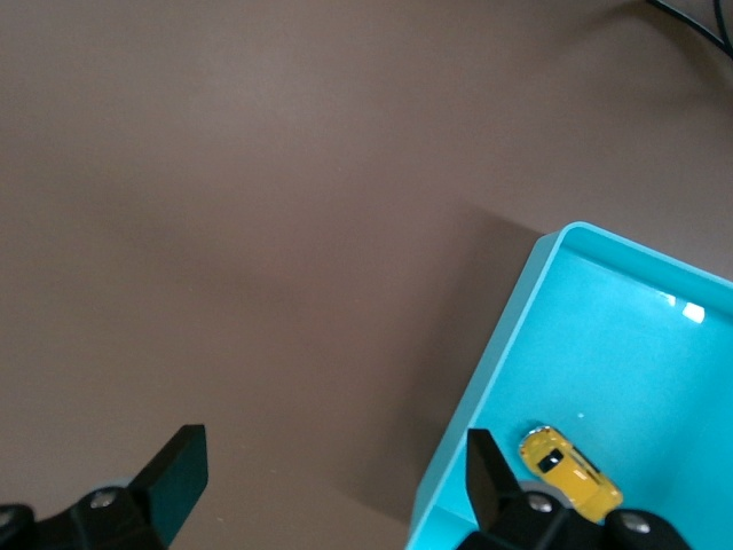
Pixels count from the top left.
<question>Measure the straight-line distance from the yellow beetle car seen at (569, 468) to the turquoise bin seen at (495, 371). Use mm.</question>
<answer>152 millimeters</answer>
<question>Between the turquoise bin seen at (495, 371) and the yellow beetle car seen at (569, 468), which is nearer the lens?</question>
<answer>the turquoise bin</answer>
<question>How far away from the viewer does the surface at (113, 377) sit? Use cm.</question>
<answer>49.2 centimeters</answer>
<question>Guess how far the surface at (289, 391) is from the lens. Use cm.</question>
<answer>46.6 centimeters</answer>
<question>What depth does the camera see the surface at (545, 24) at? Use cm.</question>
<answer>39.6 centimeters</answer>
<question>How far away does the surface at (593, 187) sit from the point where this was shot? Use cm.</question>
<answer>40.6 centimeters</answer>
